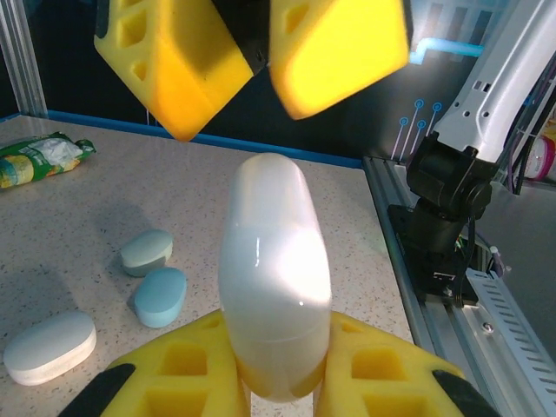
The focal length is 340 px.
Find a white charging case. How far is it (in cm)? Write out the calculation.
Pixel: (53, 347)
Edges: (39, 324), (63, 373)
Size in pixels = √((63 − 39)² + (373 − 324)²) = 55 px
Actual size ≈ 4.2 cm
Distance = focal length × actual size ÷ size in pixels = 340 × 4.2 ÷ 55 = 26.0 cm
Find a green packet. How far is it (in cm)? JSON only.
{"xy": [33, 158], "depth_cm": 47.3}
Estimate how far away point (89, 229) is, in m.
0.41
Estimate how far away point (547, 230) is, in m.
0.56
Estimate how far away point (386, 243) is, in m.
0.47
